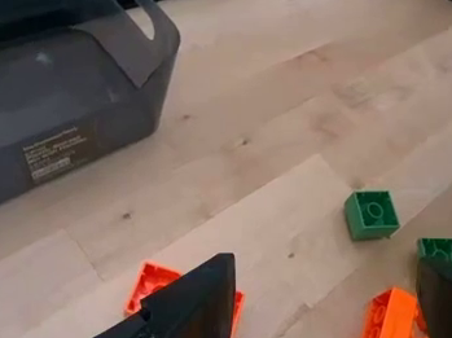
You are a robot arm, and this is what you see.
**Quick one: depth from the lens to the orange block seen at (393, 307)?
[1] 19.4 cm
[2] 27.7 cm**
[2] 27.7 cm

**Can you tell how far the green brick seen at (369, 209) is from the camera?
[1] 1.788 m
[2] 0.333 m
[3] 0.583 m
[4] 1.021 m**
[2] 0.333 m

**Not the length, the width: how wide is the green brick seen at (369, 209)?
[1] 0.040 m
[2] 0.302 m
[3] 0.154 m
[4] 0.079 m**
[1] 0.040 m

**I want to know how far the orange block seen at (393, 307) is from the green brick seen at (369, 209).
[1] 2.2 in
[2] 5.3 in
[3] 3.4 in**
[3] 3.4 in

